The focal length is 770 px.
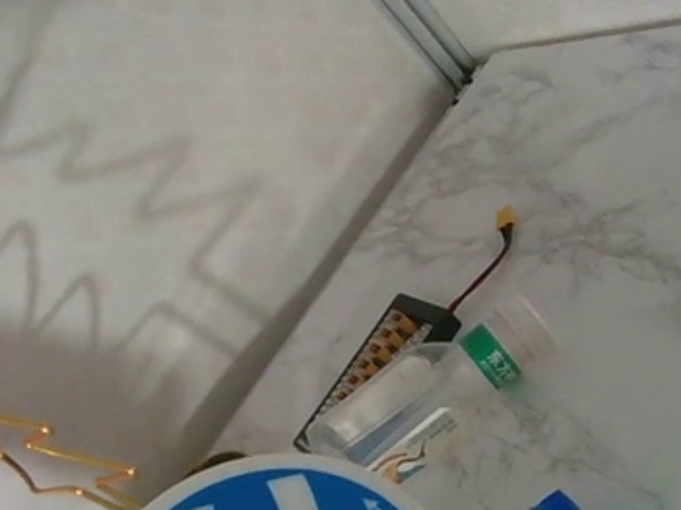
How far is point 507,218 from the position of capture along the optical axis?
57.3cm

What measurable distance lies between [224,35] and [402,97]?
0.209 metres

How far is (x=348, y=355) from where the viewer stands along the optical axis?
623mm

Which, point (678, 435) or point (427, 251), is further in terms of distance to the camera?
point (427, 251)

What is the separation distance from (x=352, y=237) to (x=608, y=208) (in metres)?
0.351

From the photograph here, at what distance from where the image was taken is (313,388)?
2.073 ft

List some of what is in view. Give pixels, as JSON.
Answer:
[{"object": "small clear vial", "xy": [495, 350]}]

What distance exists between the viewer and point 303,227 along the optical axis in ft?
2.605

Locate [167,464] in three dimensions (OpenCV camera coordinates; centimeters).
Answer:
(-16.9, 20.6, 74.5)

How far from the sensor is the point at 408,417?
45.6cm

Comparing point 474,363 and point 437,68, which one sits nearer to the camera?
point 474,363

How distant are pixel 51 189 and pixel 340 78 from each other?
305 millimetres

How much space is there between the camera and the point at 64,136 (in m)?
0.670

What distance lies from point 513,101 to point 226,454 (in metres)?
0.403

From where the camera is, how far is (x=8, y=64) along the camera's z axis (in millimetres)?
642

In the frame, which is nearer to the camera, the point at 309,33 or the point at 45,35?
the point at 45,35

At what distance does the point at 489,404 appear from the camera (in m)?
0.476

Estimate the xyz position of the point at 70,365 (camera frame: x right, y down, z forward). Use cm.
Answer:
(-24.4, 10.1, 69.5)
